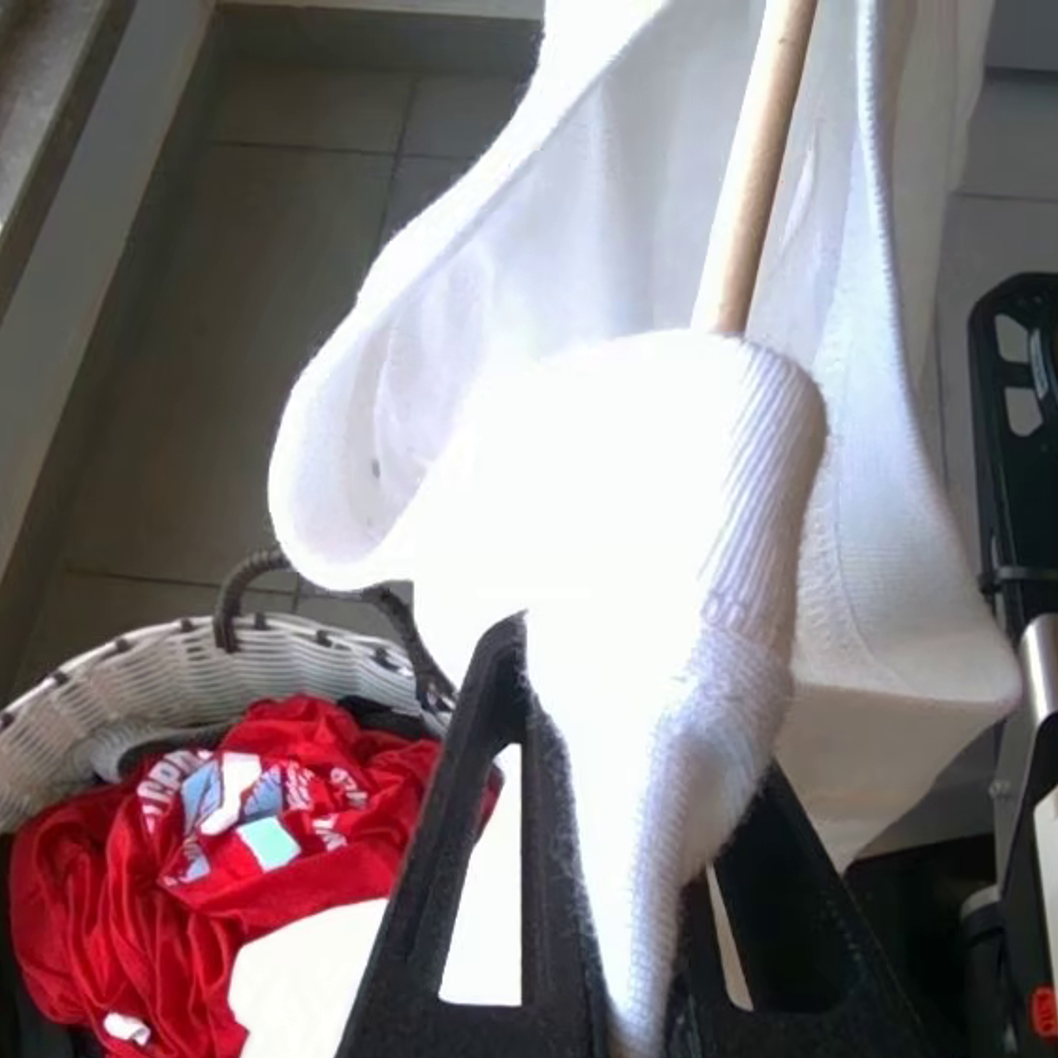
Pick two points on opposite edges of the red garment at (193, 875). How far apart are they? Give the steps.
Physical size ≈ 21.7 cm
Edge pixels: (84, 1027), (320, 700)
Apparent size = √((320 − 84)² + (1027 − 700)²) = 403 px
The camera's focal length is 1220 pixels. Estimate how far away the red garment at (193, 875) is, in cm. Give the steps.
Depth = focal length × physical size / apparent size = 1220 × 21.7 / 403 = 65.7 cm
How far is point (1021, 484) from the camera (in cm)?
60.4
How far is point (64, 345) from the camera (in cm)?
110.4
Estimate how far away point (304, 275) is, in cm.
129.5
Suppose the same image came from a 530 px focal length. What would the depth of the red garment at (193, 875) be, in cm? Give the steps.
Depth = focal length × physical size / apparent size = 530 × 21.7 / 403 = 28.5 cm
